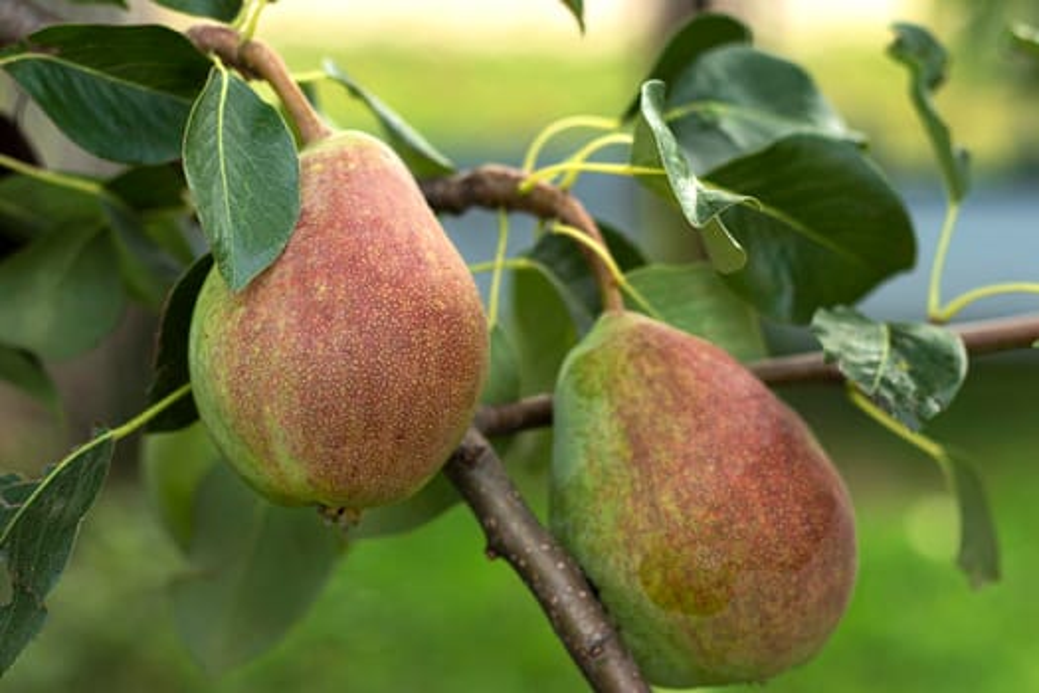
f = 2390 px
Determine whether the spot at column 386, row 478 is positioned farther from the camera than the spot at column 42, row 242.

no

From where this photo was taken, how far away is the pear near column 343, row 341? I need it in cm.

57.6

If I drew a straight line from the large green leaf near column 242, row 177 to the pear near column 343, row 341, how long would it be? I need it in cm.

5.1

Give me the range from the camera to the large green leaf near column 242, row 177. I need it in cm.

59.3

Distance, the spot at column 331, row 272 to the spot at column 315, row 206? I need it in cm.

2.4

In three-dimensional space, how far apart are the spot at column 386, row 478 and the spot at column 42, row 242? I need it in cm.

23.3

